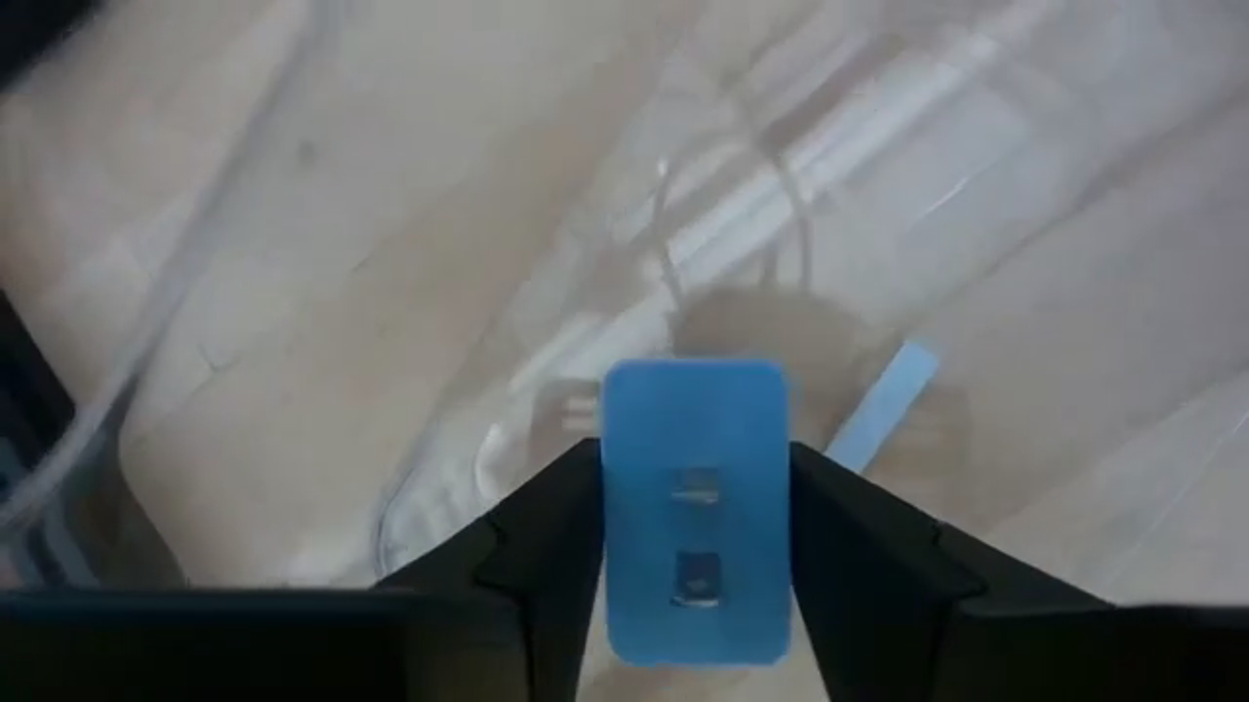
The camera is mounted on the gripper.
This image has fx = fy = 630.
[request] 50 mm wide hole, the blue block located at (695, 412) pass or not
[reply] yes
[request] wondering how long the blue block located at (695, 412) is
Measure in millimetres. No need to be exact.
[reply] 44 mm or so.
[request] What's the camera's distance to the blue block located at (695, 412), in millimetres? No need to be exact.
[reply] I'd estimate 89 mm.
